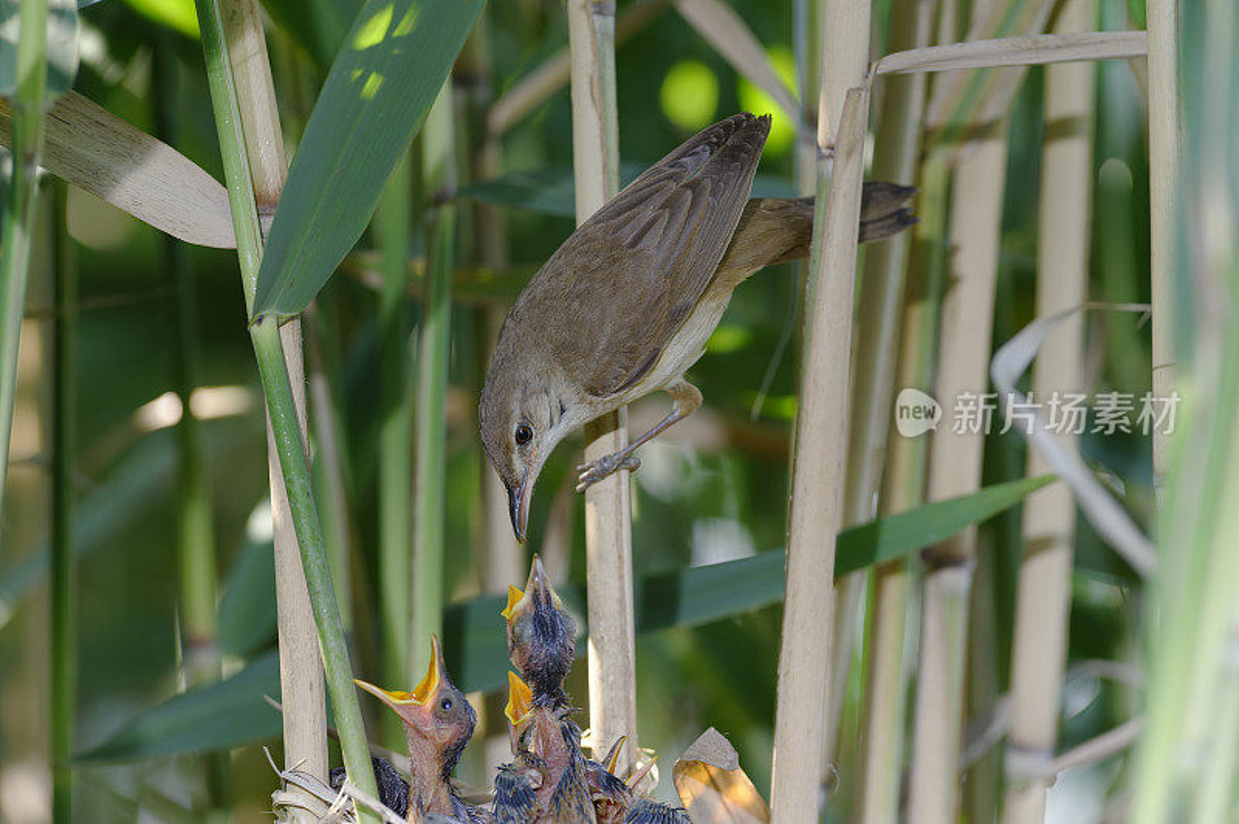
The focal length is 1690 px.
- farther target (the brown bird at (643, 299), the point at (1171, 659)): the brown bird at (643, 299)
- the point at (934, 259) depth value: 37.9 centimeters
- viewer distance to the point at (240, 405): 47.0 centimeters
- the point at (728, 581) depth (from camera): 35.2 centimeters
